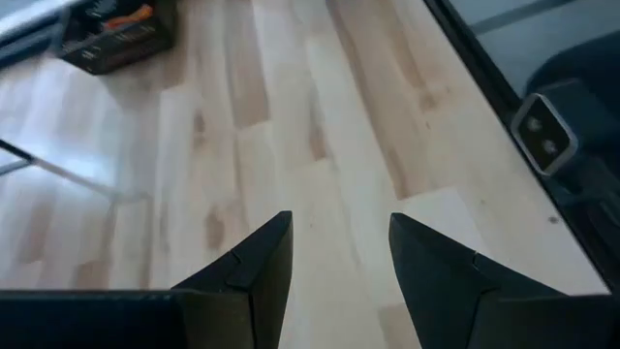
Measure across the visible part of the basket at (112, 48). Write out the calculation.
Actual size ≈ 15.6 cm
Edge pixels: (60, 38), (174, 36)
Size in pixels = √((174 − 60)² + (38 − 36)²) = 114 px
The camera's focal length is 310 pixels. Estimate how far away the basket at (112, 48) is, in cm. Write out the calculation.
Distance = focal length × actual size / size in pixels = 310 × 15.6 / 114 = 42.4 cm
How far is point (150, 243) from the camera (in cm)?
28.8
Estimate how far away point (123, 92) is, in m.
0.405
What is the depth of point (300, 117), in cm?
30.4
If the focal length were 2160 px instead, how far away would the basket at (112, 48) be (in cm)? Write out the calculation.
Distance = focal length × actual size / size in pixels = 2160 × 15.6 / 114 = 295.6 cm
